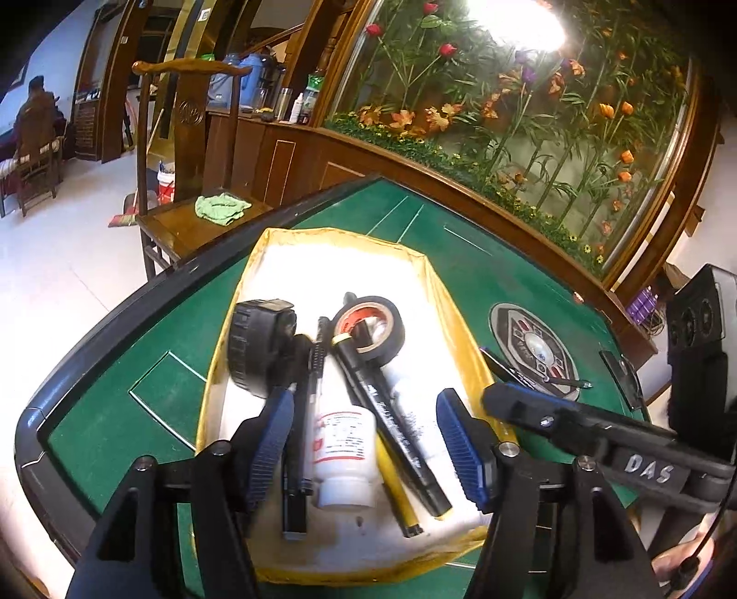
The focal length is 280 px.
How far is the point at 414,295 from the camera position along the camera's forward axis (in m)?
0.301

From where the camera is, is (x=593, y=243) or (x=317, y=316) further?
(x=593, y=243)

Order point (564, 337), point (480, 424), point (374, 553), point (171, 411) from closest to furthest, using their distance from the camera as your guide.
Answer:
1. point (480, 424)
2. point (374, 553)
3. point (171, 411)
4. point (564, 337)

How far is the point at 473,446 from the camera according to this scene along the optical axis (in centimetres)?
7.8

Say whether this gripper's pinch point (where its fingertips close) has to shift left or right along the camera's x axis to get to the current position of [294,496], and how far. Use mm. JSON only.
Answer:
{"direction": "left", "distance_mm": 37}

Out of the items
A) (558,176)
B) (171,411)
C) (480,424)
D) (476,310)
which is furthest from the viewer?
(558,176)

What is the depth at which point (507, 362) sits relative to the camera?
1.021 feet

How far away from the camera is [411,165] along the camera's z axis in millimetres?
1173

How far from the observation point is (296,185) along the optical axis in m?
1.411

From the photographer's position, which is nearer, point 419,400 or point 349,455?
point 349,455

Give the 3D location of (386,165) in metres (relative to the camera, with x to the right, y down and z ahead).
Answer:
(0.107, -0.741, 1.228)

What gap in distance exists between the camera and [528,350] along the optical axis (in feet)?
1.137

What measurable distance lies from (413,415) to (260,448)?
123 millimetres

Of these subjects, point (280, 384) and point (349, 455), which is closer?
point (349, 455)

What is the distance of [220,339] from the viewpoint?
0.153 m

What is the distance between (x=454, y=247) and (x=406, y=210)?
0.440 feet

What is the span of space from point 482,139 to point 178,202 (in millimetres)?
1331

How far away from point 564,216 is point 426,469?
1.557m

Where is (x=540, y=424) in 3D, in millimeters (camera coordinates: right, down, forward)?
(84, 50, 109)

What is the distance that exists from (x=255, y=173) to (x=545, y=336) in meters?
1.480

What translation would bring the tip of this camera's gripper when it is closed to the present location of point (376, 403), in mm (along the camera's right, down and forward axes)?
(8, 19, 45)

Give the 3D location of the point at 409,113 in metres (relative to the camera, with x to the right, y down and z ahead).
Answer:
(0.218, -0.983, 1.086)

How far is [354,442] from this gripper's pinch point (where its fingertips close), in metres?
0.037

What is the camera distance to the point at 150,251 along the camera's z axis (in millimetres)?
728

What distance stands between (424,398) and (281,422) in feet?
0.389

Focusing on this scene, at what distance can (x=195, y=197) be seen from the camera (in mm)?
819

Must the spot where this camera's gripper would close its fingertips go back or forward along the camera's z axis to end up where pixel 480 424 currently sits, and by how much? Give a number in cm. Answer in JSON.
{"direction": "back", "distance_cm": 4.1}
